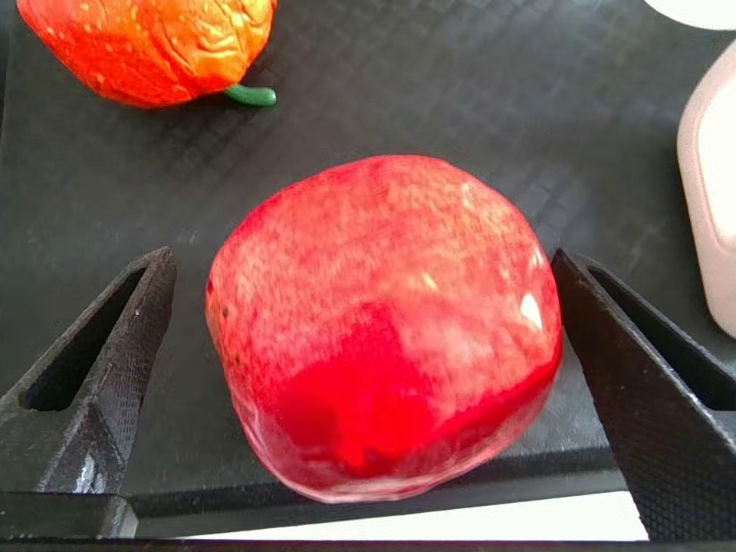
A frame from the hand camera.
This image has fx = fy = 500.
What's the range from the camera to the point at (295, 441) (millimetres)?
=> Roughly 90 millimetres.
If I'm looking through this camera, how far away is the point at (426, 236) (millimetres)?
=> Roughly 91 millimetres.
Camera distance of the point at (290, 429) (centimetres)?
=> Roughly 8.9 centimetres.
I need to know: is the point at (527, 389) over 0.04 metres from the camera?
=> Yep.
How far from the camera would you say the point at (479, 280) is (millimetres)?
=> Roughly 91 millimetres.
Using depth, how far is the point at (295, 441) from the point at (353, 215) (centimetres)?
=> Roughly 4.3 centimetres.
